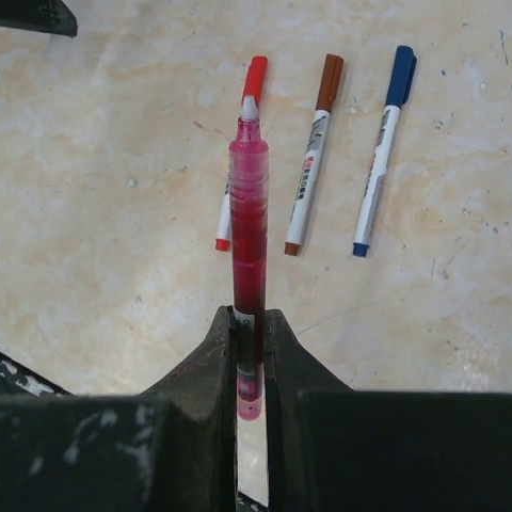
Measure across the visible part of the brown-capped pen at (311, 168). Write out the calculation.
Physical size ≈ 13.9 cm
Edge pixels: (292, 255), (336, 55)
Size in the image = √((336 - 292)² + (255 - 55)²) = 205 px
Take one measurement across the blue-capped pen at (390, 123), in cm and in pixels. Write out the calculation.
Physical size ≈ 14.1 cm
Edge pixels: (360, 256), (408, 47)
Size in the image = √((408 - 360)² + (256 - 47)²) = 214 px
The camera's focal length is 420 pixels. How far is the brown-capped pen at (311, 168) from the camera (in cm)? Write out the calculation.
Distance = focal length · physical size / size in the image = 420 · 13.9 / 205 = 28.5 cm
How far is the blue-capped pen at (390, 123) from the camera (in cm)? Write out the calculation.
Distance = focal length · physical size / size in the image = 420 · 14.1 / 214 = 27.7 cm
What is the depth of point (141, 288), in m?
0.307
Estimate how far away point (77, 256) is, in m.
0.325
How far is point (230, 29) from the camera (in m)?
0.316
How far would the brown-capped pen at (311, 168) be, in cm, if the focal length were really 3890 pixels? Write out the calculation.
Distance = focal length · physical size / size in the image = 3890 · 13.9 / 205 = 263.8 cm
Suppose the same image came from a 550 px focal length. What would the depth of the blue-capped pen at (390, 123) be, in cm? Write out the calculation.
Distance = focal length · physical size / size in the image = 550 · 14.1 / 214 = 36.2 cm
